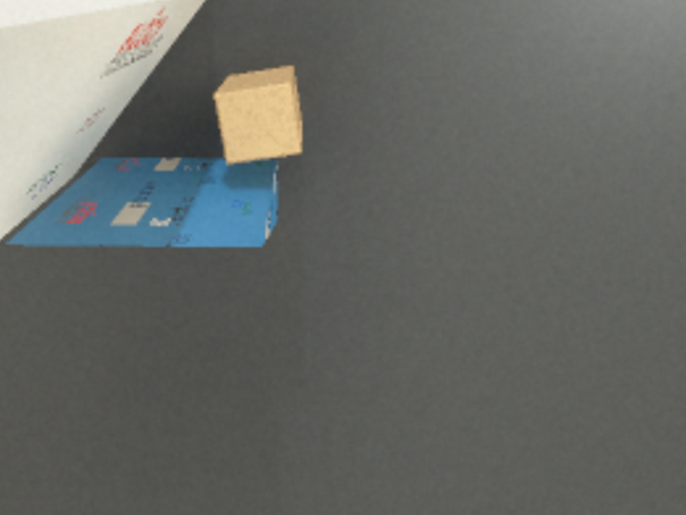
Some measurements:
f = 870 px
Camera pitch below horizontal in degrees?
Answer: 72
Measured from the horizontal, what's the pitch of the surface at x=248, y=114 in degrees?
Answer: 0
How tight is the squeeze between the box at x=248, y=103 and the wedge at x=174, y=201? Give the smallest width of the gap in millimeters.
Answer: 9
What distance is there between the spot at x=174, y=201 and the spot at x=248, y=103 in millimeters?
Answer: 37
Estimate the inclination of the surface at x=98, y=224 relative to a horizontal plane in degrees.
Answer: 90
